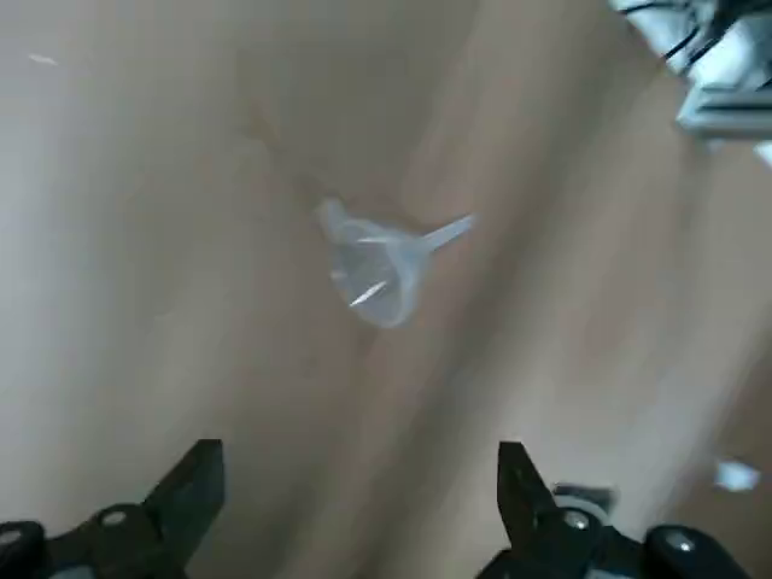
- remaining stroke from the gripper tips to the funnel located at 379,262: 0.257 m.
